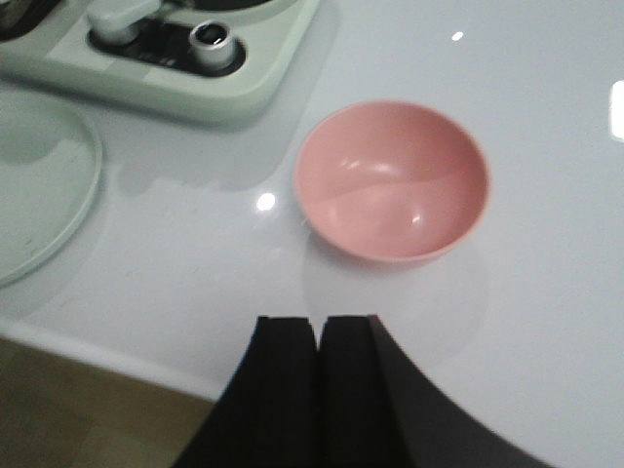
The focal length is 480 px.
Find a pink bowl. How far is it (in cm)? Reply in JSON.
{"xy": [393, 182], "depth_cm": 36.9}
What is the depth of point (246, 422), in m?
0.076
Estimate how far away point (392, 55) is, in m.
0.475
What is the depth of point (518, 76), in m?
0.460
